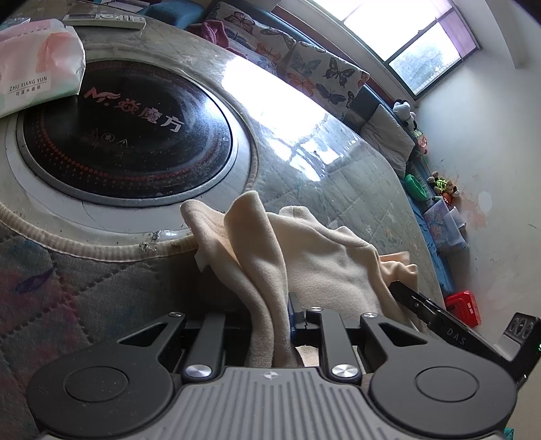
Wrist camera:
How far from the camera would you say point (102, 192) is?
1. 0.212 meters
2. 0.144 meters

2

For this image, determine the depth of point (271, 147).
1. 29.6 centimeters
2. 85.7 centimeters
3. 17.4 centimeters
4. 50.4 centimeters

1

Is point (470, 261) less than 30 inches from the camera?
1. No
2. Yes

1

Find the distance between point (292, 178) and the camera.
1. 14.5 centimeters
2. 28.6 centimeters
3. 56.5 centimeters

2

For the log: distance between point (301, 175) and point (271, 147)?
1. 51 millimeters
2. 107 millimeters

1

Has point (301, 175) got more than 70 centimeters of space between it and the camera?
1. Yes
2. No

2

